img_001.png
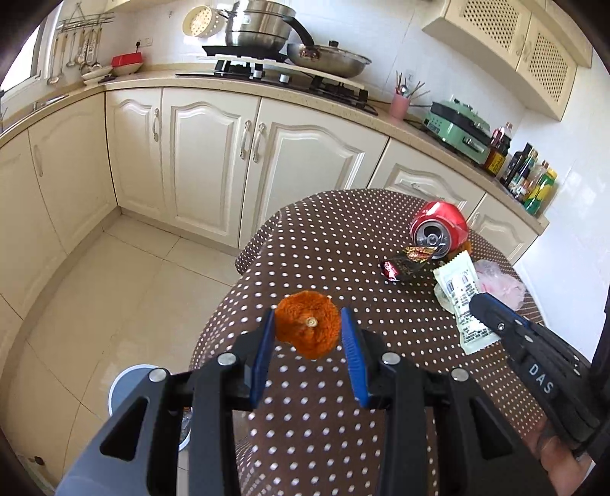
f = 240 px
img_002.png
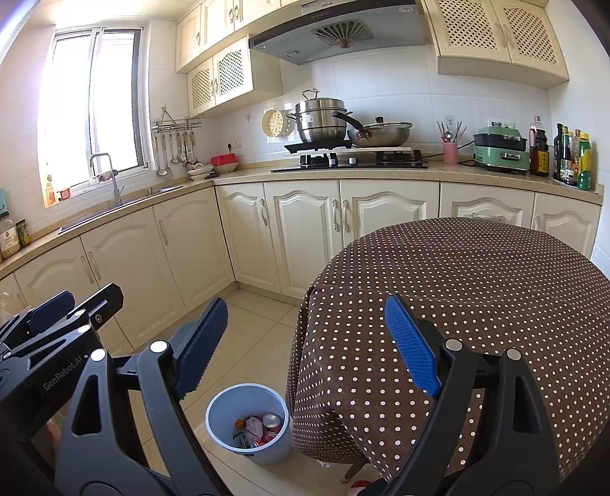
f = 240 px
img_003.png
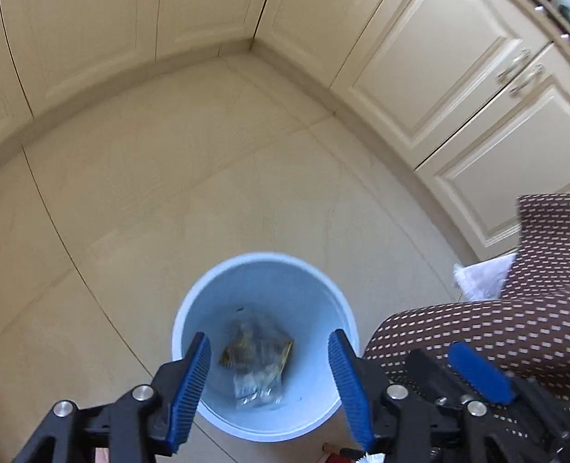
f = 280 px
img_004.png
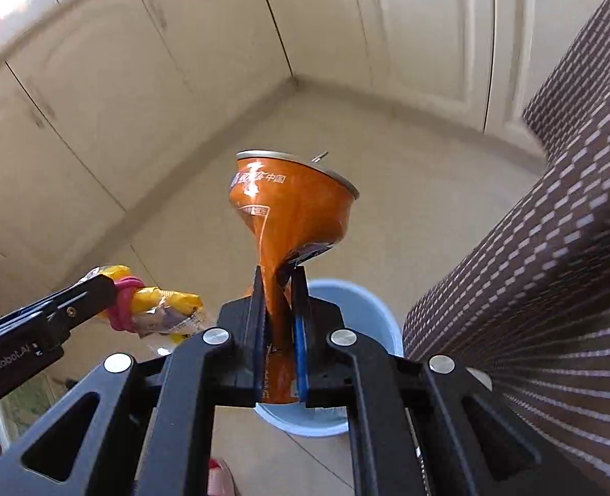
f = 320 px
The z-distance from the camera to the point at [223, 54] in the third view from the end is 120.6 centimetres.
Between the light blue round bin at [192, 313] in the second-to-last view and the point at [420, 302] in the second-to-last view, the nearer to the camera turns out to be the light blue round bin at [192, 313] in the second-to-last view.
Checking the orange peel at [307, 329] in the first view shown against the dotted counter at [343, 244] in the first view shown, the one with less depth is the orange peel.
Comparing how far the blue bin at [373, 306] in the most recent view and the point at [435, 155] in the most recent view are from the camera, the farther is the point at [435, 155] in the most recent view.
